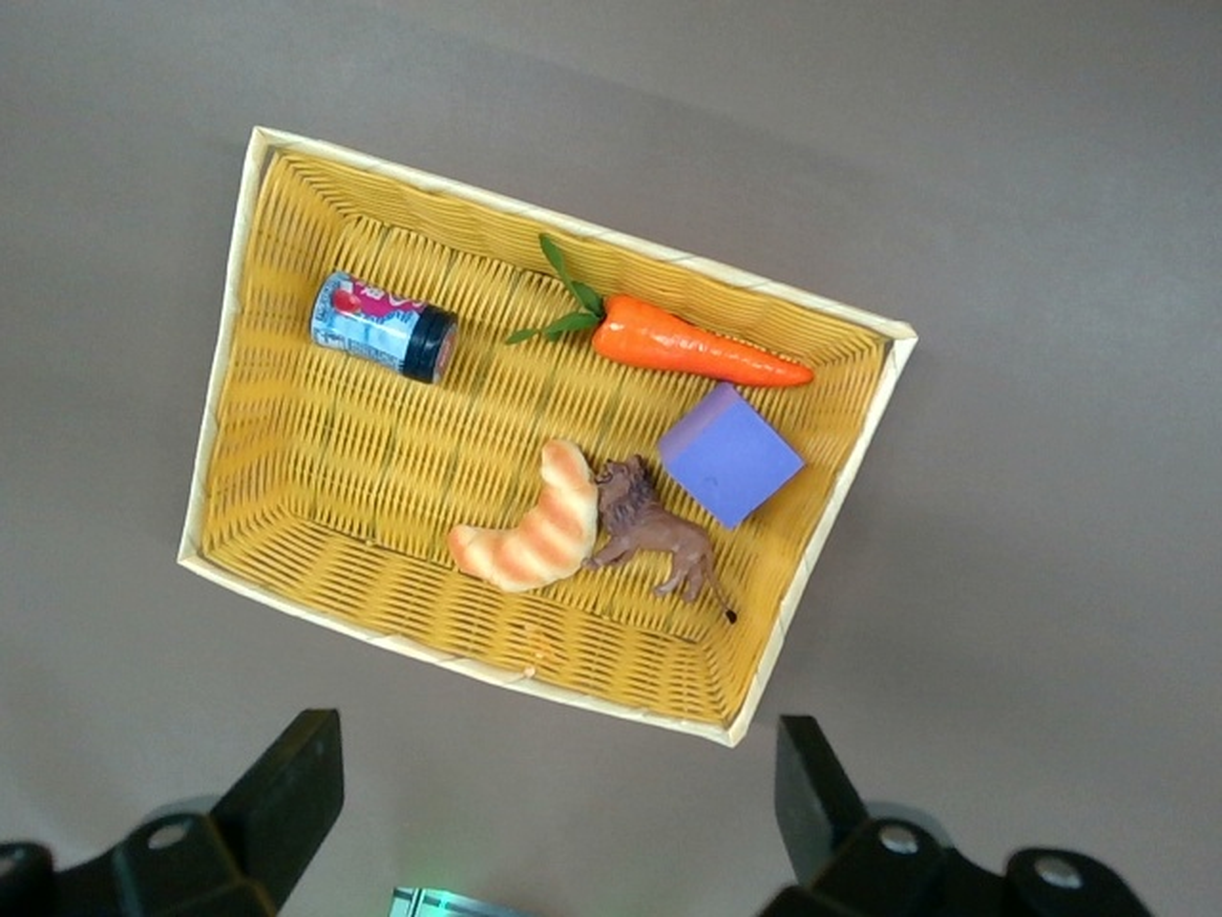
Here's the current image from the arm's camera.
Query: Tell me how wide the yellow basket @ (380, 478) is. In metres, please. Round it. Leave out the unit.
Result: 0.38
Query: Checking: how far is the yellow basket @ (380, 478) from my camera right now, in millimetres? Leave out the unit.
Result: 515
